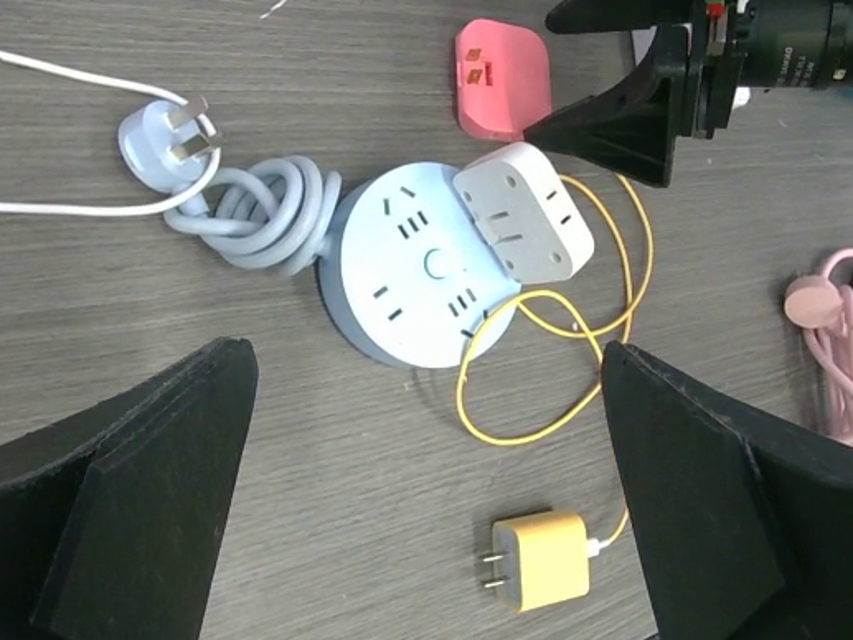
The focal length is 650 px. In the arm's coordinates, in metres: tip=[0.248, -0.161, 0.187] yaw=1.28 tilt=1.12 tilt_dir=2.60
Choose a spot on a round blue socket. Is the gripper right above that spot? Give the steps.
Round blue socket: at (406, 263)
Going straight down, the gripper lands at: (262, 372)
Offset right in the image ≈ 0.057 m
Offset up in the image ≈ 0.050 m
Image right, in the arm's axes = (cos(yaw), sin(yaw)) = (cos(1.28), sin(1.28)) = (0.287, 0.958)
Image up, in the arm's axes = (-sin(yaw), cos(yaw)) = (-0.958, 0.287)
Move = offset right × image right + offset up × image up = 0.057 × (0.287, 0.958) + 0.050 × (-0.958, 0.287) = (-0.032, 0.069) m
New position = tip + move = (0.248, -0.161) + (-0.032, 0.069) = (0.216, -0.092) m
Distance to move = √((-0.032)² + 0.069²) = 0.076 m
Lined up (within 0.02 m)? 0.076 ≥ 0.02, so no
